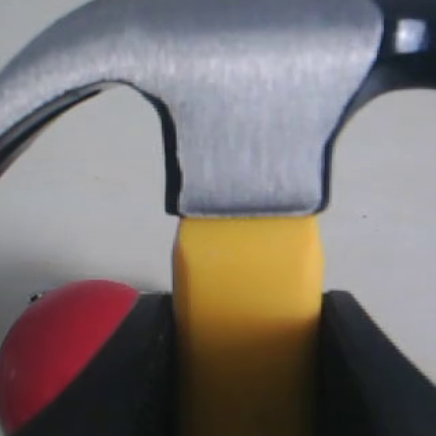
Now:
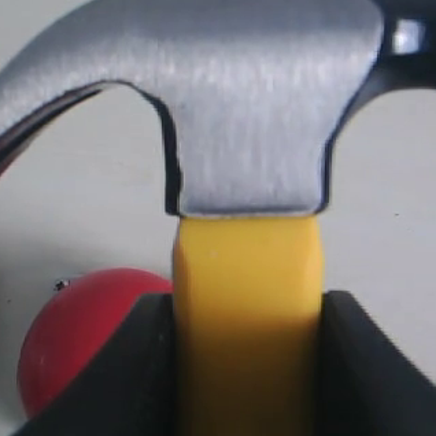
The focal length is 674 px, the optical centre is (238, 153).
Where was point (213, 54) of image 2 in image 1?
moved
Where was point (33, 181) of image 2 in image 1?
[15, 195]
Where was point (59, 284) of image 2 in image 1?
[34, 297]
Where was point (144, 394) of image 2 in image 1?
on the gripper
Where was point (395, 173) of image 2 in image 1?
[368, 177]
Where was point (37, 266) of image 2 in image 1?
[20, 279]
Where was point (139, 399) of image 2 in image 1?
on the gripper
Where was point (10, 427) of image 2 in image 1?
out of view
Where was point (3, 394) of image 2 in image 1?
out of view
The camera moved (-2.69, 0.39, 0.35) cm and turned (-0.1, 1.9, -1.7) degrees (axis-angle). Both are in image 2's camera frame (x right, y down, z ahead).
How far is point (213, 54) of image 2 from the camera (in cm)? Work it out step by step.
Match in image 1: it moved, so can't triangulate
Depth by eye ≈ 8.9 cm
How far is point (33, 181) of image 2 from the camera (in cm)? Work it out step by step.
Match in image 1: (15, 195)
Lens distortion: small
Without the rotation = (15, 195) rotated by (0.1, -1.9, 1.7) degrees = (-11, 187)
Shift in x = -11 − 33 = -44 px
Pixels from centre = -11 − 238 = -249 px
Depth = (focal length × move right − pixels from centre × move ahead) ÷ shift = (674 × (-2.69) − (-249) × 0.35) ÷ (-44) = (-1813.06 − (-87.15)) ÷ (-44) = -1725.91 ÷ (-44) = 39.2 cm
